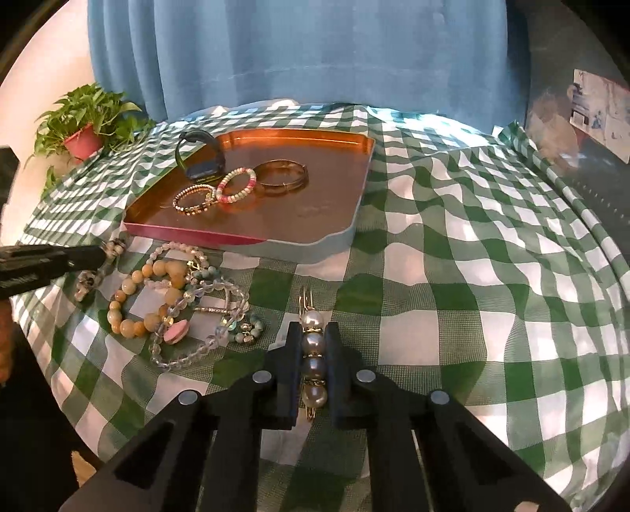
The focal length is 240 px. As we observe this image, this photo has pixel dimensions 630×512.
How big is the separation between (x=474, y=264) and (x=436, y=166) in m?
0.162

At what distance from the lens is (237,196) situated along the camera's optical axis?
0.703 ft

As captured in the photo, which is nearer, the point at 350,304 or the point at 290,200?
the point at 350,304

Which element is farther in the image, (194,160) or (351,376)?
(194,160)

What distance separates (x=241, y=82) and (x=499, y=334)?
664mm

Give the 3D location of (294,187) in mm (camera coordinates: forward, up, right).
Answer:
(234, 80, -19)

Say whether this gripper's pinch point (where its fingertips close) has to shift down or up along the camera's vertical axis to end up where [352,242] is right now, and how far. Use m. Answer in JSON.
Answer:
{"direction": "up", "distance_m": 0.054}

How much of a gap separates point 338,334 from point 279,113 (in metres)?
0.558

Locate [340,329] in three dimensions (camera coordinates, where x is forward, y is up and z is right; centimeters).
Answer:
(12.7, -3.3, 1.4)

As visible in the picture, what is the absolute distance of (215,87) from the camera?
480mm

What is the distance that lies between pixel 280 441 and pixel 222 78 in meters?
0.701

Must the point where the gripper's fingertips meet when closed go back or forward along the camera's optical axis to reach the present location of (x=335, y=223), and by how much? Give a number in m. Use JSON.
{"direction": "forward", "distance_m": 0.063}

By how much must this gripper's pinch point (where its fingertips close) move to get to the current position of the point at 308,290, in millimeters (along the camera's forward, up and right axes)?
(17, 23, -4)

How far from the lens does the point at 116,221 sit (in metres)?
0.220

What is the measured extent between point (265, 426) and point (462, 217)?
224 mm

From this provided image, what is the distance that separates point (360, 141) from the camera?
30.6 centimetres

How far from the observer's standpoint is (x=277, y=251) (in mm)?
155

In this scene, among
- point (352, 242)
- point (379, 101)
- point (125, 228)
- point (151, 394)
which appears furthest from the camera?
point (379, 101)

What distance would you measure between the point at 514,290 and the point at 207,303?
208 mm

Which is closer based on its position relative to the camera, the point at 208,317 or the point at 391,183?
the point at 208,317

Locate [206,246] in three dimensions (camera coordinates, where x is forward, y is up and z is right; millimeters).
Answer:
(175, 16, -83)

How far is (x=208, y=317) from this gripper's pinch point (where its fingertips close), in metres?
0.066

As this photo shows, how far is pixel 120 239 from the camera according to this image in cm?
19.3

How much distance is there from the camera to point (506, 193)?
0.759 ft

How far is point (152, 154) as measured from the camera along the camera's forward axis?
36.8 centimetres

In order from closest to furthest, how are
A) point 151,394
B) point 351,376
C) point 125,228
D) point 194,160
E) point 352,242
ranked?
point 351,376
point 151,394
point 352,242
point 125,228
point 194,160

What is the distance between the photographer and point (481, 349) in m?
0.100
